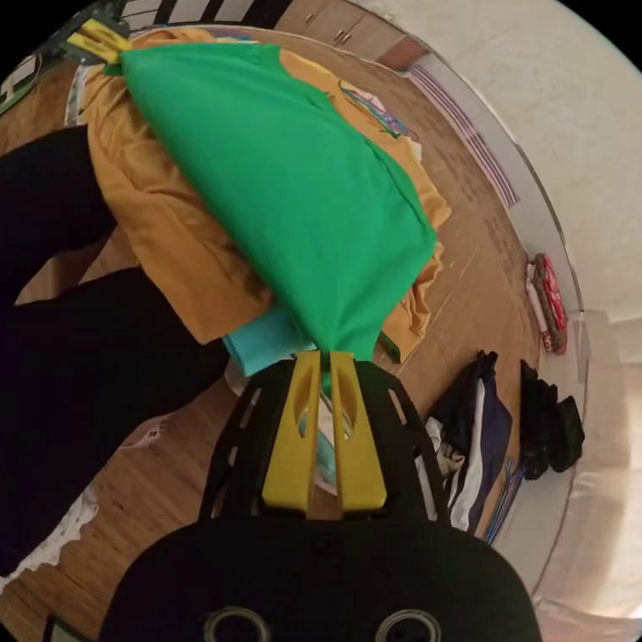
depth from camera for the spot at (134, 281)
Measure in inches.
The camera is 7.4in from the spot at (134, 281).

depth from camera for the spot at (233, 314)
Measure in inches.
The camera is 8.1in from the spot at (233, 314).

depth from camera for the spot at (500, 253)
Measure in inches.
The camera is 36.3in from the spot at (500, 253).

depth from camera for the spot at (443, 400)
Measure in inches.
The camera is 15.9in from the spot at (443, 400).

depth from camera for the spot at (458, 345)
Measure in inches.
The camera is 19.7in from the spot at (458, 345).

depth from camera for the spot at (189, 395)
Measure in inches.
The camera is 9.6in from the spot at (189, 395).

